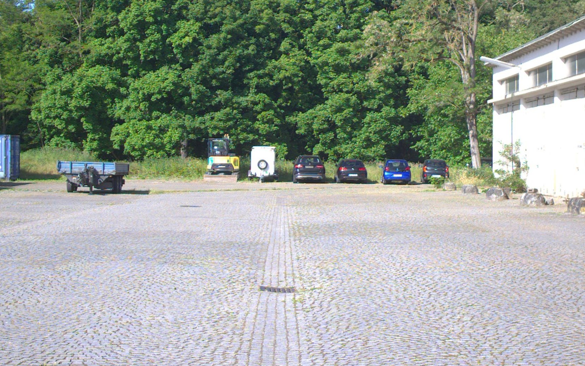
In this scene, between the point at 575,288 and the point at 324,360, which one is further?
the point at 575,288

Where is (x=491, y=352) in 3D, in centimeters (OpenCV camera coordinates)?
(158, 133, 952)

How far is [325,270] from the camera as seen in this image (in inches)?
676

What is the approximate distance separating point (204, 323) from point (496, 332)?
2788 millimetres

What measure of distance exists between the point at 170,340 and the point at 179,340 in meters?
0.08

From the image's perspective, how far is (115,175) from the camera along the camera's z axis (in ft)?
171

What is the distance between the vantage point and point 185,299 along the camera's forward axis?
13551mm

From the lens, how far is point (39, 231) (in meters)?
25.6

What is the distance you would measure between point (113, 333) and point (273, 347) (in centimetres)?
149

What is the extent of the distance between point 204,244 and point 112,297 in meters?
7.86

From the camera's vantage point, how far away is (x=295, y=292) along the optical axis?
15.0 m

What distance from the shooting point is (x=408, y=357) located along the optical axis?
942 centimetres

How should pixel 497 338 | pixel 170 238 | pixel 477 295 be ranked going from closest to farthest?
1. pixel 497 338
2. pixel 477 295
3. pixel 170 238

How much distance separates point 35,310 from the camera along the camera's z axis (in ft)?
39.8

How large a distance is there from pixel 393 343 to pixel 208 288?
484 centimetres

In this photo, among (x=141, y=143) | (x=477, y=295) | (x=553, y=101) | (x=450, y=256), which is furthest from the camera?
(x=141, y=143)

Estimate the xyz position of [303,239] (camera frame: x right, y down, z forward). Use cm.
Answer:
(22, 109, 2336)

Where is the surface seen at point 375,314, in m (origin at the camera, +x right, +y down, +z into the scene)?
(0.83, 1.32, 12.11)

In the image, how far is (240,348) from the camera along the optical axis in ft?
32.9

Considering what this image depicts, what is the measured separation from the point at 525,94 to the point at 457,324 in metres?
37.2

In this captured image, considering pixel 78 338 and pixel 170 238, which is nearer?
pixel 78 338

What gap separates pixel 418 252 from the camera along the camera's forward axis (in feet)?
63.5

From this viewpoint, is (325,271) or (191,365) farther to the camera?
(325,271)
